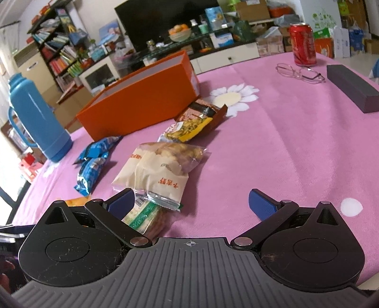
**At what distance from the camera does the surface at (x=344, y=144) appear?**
~162 mm

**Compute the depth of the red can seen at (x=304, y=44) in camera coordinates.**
~312 mm

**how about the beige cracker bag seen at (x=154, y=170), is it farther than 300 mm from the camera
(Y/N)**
N

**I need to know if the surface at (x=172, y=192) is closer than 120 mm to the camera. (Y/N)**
N

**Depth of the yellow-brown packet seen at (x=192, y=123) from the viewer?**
~275 mm

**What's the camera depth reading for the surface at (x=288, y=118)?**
~238 mm

